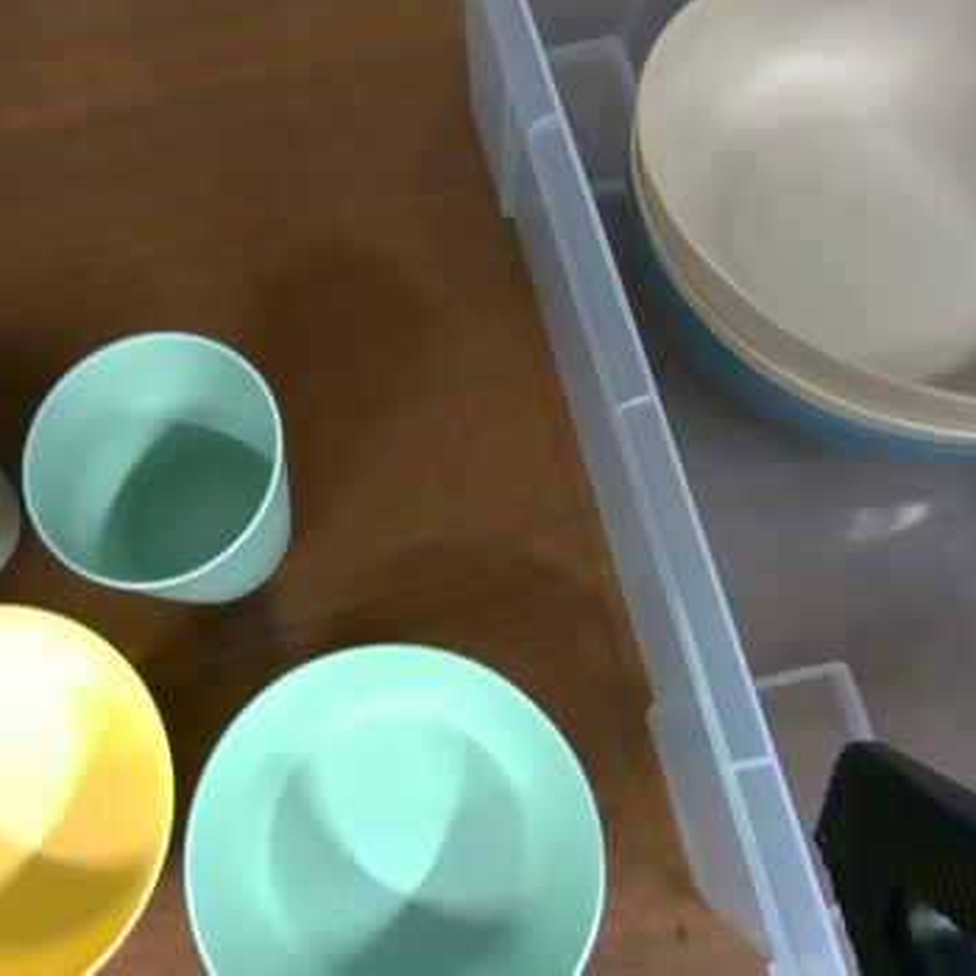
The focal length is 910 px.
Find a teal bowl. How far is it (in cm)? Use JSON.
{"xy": [394, 835], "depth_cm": 30.2}
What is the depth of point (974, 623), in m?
0.32
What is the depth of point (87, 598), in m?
0.33
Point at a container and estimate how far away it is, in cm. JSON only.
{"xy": [810, 556], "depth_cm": 32.8}
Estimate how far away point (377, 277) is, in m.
0.37
